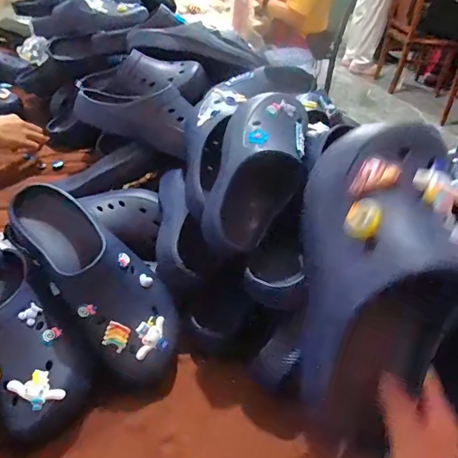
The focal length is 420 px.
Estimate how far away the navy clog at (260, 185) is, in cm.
57.7
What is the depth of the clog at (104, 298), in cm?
55.4
